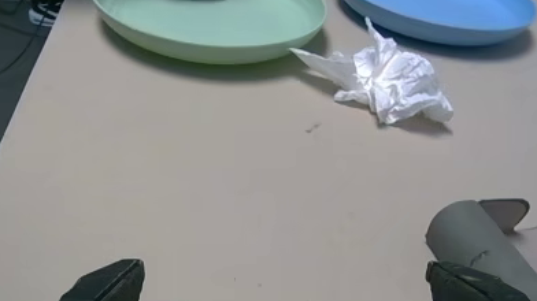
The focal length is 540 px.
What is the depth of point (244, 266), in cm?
24.4
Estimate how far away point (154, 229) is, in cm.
25.3
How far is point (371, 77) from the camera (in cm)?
37.0
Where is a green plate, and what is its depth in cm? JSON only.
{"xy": [269, 11], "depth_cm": 45.8}
